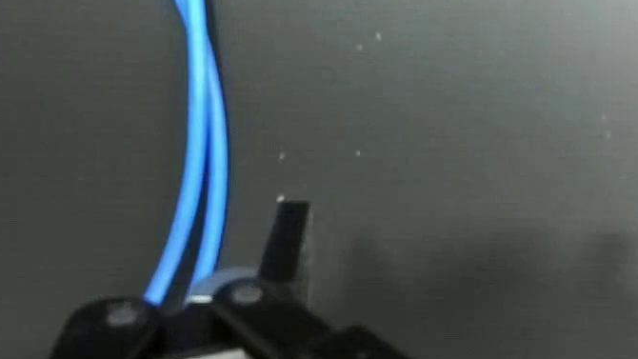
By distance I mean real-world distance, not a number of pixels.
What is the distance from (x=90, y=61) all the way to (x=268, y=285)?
142 millimetres

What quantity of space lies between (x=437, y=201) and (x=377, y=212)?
1.9 centimetres

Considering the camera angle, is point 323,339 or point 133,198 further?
point 133,198

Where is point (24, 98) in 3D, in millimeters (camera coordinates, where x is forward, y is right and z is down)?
(241, -98, -27)

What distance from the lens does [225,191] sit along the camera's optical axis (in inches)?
8.74

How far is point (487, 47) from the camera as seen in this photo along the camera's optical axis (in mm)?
200

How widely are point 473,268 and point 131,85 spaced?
123mm

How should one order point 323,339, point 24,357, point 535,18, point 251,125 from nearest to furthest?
point 323,339
point 535,18
point 251,125
point 24,357

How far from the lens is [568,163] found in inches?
7.77

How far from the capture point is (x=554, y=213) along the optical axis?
0.655ft

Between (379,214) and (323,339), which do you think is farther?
(379,214)

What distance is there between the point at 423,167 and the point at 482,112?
2.4 cm

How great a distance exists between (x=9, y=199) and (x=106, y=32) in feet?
0.22

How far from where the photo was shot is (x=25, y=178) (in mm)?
243

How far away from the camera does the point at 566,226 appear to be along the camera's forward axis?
199 millimetres

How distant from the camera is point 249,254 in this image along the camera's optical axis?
0.740 feet

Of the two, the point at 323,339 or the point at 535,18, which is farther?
the point at 535,18

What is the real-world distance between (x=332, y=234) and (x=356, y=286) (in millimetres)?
18

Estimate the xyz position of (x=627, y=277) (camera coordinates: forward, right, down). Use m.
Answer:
(0.196, 0.089, 0.028)

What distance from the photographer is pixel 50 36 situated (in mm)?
236

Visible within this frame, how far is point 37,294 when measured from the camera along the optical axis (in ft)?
0.81

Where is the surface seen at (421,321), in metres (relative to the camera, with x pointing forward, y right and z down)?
(0.213, 0.032, 0.043)

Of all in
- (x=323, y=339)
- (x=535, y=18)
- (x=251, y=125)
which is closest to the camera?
(x=323, y=339)
